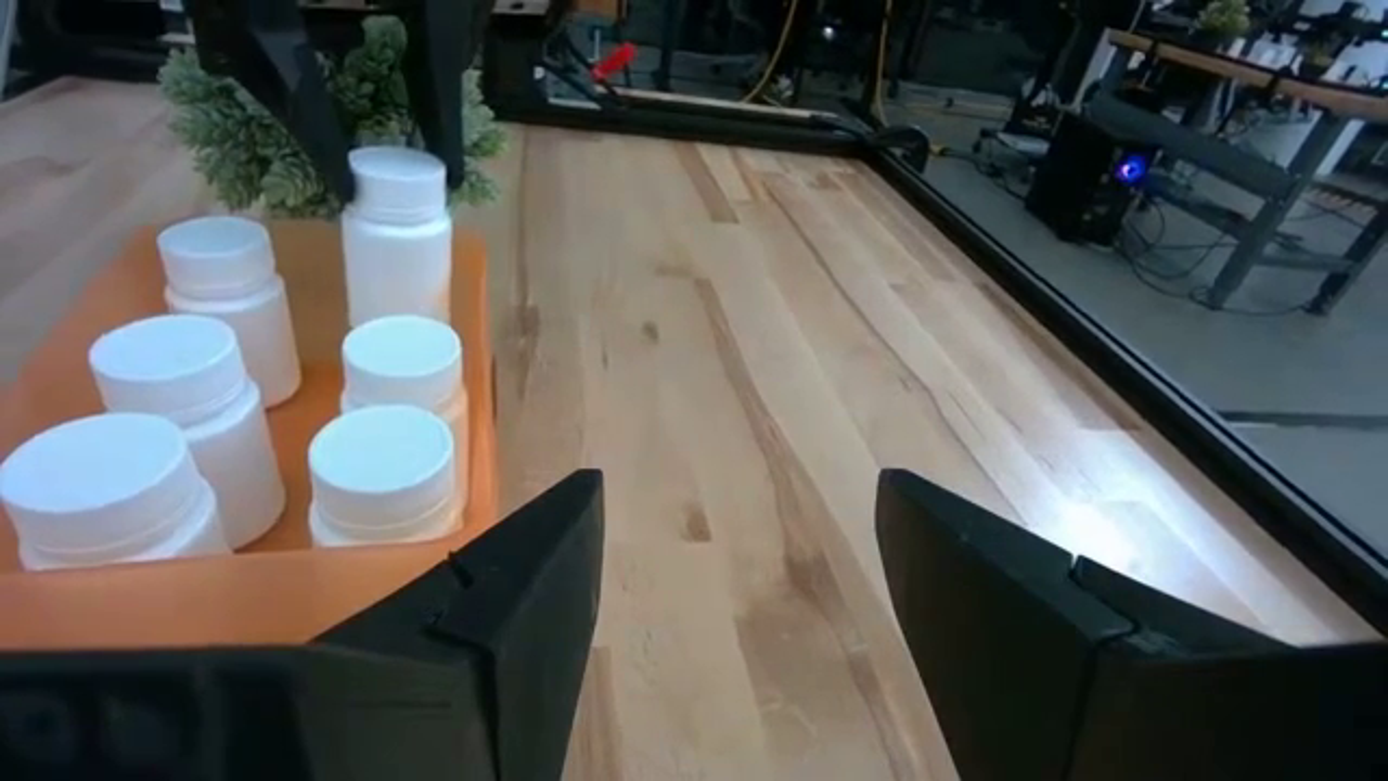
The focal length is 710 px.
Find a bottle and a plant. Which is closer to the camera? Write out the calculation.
Bottle: pixel (397, 224), depth ≈ 25.2 cm
Plant: pixel (252, 163), depth ≈ 31.7 cm
Comparison: 25.2 < 31.7
Closer to the camera: bottle
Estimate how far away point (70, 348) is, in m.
0.217
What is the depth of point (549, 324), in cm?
38.7
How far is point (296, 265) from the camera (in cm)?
29.4
